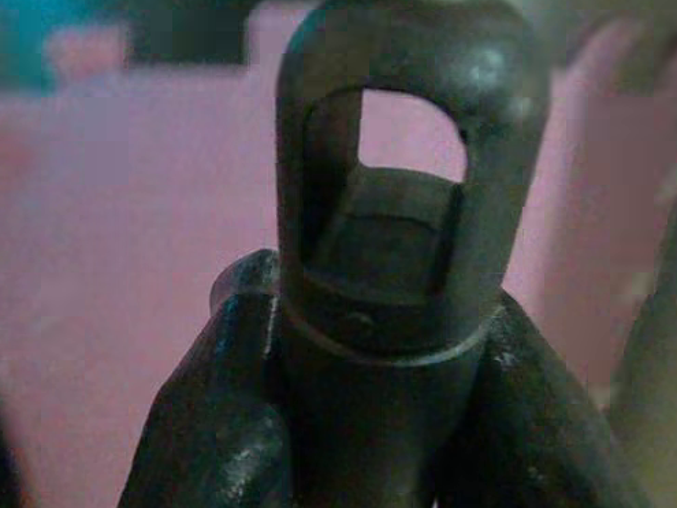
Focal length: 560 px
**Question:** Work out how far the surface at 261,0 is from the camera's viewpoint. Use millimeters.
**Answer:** 305mm

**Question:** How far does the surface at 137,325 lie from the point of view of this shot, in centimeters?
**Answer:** 36.7cm

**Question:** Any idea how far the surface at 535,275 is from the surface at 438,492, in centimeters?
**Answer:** 38.3cm

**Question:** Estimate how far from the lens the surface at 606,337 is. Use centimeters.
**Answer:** 48.2cm

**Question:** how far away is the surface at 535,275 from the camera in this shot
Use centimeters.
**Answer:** 43.3cm

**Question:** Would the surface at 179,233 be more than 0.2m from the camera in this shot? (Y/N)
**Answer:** Y

